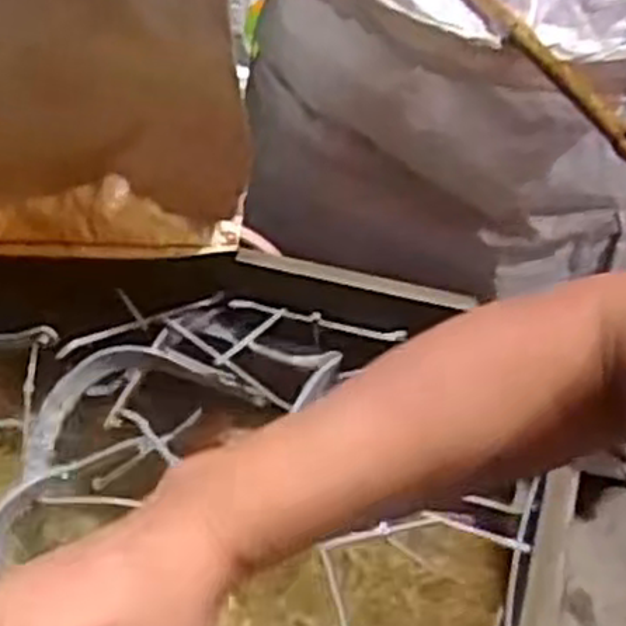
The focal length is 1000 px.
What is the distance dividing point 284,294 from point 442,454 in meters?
0.543

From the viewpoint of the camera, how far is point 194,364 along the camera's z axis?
889mm

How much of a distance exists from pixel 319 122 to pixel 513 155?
0.219 meters

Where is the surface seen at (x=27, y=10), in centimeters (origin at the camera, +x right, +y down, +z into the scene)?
(-27.1, -28.6, 91.5)

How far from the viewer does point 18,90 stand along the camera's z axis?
91.8cm

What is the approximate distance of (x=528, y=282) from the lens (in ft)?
3.013

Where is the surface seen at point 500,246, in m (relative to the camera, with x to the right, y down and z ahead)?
(0.166, -0.060, 0.901)

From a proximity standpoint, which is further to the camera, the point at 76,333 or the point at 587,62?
the point at 76,333

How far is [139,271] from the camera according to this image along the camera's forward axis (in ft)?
3.067

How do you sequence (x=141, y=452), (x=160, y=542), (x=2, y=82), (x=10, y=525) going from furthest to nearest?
1. (x=2, y=82)
2. (x=141, y=452)
3. (x=10, y=525)
4. (x=160, y=542)

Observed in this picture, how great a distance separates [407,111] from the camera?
87.9cm

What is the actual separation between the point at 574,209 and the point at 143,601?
65.0 centimetres

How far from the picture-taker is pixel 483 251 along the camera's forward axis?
90.0 centimetres

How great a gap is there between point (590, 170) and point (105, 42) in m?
0.440

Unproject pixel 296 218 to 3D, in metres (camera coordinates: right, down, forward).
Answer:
(-0.016, -0.096, 1.009)

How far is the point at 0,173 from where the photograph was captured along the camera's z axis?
0.977 m

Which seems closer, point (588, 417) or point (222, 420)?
point (588, 417)

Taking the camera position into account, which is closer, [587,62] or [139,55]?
[587,62]

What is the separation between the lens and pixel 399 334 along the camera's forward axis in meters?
0.921

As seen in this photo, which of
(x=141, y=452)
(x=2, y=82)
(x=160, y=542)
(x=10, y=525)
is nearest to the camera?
(x=160, y=542)

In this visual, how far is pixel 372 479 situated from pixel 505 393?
6.2 centimetres

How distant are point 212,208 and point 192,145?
0.085m

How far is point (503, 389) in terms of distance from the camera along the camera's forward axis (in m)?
0.403
